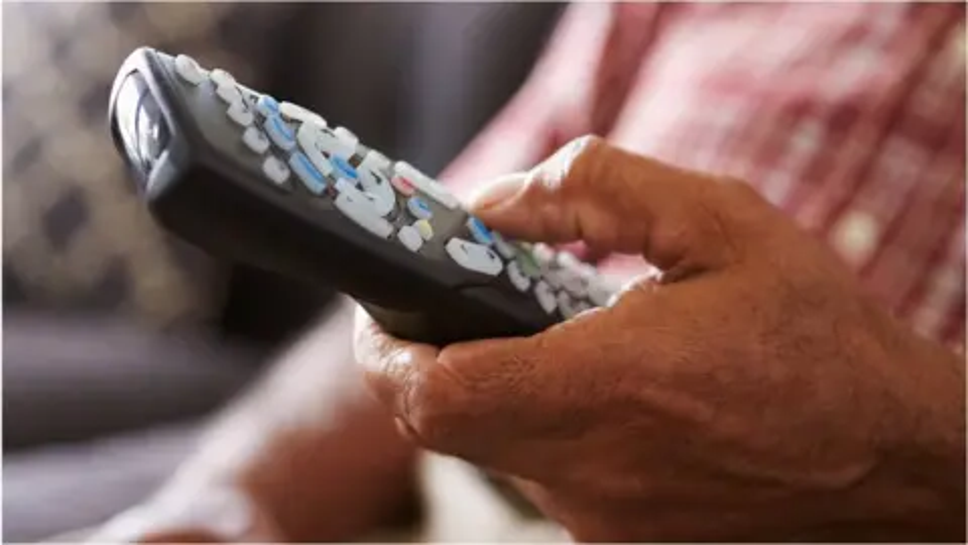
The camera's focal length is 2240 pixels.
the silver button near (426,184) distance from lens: 0.613 metres
